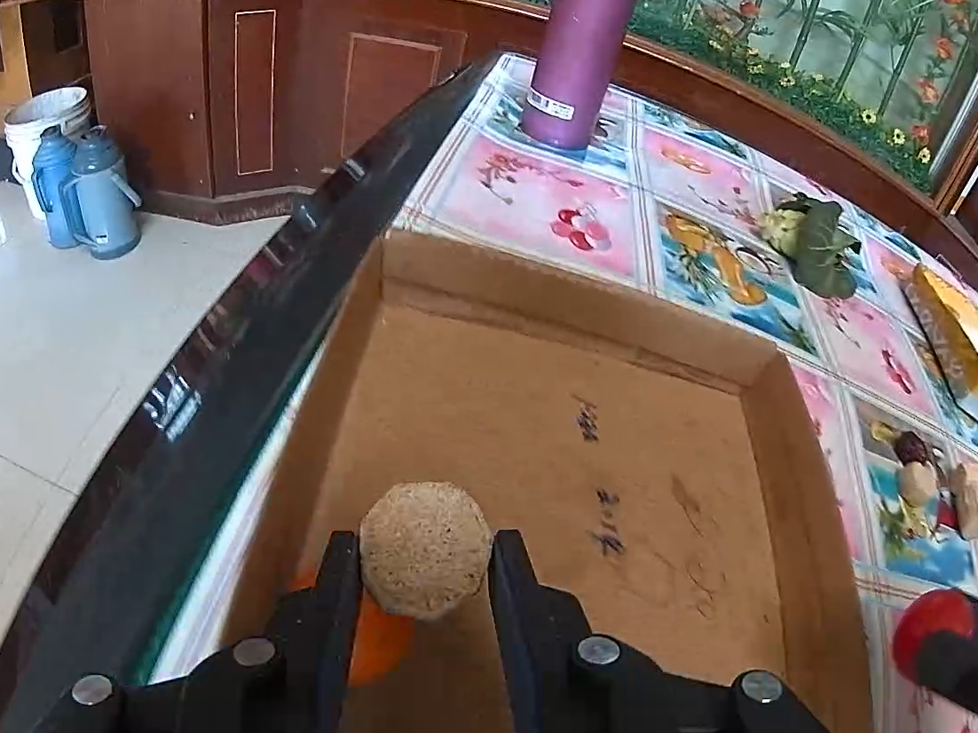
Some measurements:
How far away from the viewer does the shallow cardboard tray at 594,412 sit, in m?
Around 0.230 metres.
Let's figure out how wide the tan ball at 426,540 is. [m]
Around 0.027 metres.
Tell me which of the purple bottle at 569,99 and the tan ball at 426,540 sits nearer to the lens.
The tan ball.
